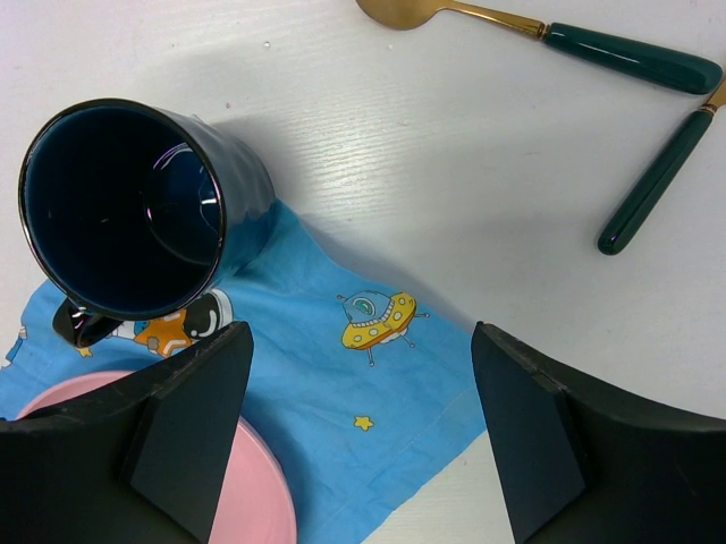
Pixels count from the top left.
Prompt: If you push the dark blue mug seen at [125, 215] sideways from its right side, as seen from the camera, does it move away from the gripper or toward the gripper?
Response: away from the gripper

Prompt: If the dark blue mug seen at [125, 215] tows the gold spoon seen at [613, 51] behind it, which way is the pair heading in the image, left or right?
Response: left

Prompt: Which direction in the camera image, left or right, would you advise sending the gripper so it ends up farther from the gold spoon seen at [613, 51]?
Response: left

